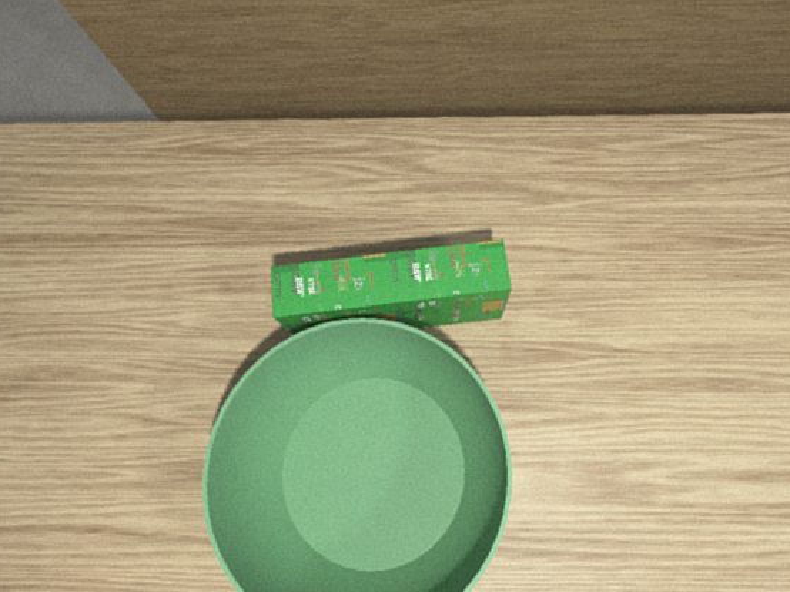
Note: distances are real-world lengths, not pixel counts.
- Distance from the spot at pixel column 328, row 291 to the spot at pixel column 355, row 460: 0.148 m
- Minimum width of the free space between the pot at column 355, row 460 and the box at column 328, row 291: 0.007 m
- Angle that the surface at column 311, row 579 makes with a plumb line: 26°
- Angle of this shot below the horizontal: 75°
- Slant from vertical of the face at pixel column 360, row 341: 12°
